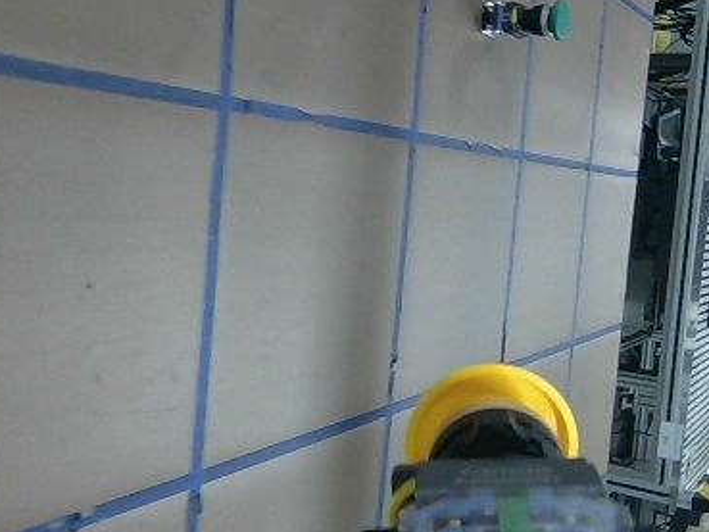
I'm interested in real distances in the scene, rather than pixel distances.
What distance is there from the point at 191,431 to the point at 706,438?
189.1 cm

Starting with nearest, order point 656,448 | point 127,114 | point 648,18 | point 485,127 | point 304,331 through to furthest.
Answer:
point 127,114 → point 304,331 → point 485,127 → point 648,18 → point 656,448

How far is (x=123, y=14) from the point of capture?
492mm

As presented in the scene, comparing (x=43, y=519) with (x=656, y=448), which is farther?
(x=656, y=448)

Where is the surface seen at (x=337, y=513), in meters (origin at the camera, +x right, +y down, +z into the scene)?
(-0.014, 0.202, 0.733)

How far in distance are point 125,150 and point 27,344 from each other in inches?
4.58

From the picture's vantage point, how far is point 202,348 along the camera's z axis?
22.66 inches

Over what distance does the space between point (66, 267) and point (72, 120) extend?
0.077 metres

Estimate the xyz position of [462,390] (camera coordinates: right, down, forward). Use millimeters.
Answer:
(23, 27, 188)

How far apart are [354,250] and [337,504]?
0.208 metres

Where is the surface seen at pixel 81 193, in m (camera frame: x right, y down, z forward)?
(-0.142, -0.038, 0.483)

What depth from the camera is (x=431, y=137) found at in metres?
0.793

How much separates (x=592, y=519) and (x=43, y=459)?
0.404 metres

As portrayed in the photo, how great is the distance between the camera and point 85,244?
490 millimetres

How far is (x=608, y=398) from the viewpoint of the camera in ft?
4.460

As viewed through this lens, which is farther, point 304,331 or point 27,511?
point 304,331

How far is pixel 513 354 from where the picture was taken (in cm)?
101.7

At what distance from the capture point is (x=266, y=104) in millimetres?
598

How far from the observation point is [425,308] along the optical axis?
82.0cm

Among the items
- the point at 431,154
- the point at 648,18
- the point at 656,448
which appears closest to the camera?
the point at 431,154

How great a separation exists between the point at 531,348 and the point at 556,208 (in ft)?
0.575

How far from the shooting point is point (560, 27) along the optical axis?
2.704 feet

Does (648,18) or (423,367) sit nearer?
(423,367)
